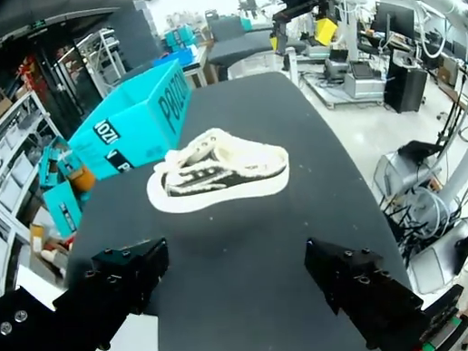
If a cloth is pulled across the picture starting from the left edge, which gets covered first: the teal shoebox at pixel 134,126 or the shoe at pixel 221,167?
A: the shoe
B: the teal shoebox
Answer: B
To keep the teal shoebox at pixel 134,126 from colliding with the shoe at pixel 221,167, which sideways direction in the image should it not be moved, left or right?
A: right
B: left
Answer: A
